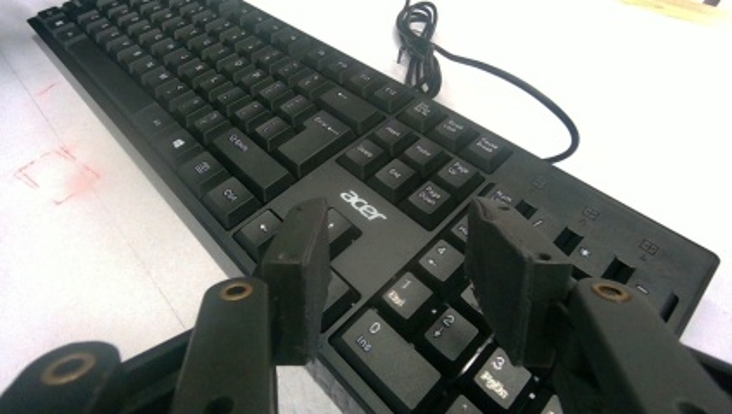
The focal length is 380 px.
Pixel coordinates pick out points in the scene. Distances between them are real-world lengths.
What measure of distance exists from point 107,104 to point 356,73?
5.65 inches

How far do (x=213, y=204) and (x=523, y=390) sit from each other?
13.4 cm

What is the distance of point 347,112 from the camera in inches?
7.41

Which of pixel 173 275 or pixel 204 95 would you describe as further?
pixel 204 95

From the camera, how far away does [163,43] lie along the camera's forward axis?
9.55 inches

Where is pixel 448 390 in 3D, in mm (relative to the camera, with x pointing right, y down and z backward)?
(25, 57, -115)

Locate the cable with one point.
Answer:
(503, 75)

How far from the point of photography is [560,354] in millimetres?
70

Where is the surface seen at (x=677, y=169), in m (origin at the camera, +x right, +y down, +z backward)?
(0.163, -0.019, -0.194)

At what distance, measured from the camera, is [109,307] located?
0.152 meters

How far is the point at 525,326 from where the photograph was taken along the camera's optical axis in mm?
72

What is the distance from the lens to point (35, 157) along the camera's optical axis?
20.9cm

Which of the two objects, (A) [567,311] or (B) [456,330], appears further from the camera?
(B) [456,330]

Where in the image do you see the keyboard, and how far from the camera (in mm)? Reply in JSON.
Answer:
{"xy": [259, 111], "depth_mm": 193}

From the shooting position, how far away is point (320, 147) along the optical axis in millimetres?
175

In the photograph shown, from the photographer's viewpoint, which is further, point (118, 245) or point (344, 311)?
point (118, 245)

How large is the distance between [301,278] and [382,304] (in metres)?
0.064

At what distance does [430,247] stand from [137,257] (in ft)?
0.423

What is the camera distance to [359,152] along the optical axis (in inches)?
6.77
